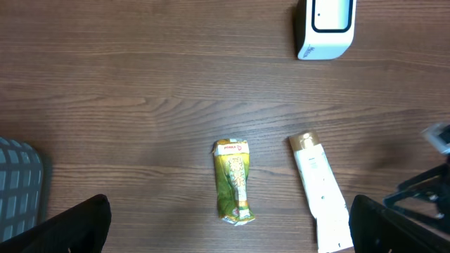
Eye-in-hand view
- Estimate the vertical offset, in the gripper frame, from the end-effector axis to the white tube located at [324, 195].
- 7.7 in down
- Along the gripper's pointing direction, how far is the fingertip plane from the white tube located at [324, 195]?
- approx. 8.6 in
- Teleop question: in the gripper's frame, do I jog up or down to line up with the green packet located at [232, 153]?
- down
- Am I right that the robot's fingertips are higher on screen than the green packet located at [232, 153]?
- no
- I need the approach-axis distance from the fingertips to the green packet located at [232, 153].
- approx. 9.6 in
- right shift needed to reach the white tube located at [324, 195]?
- yes
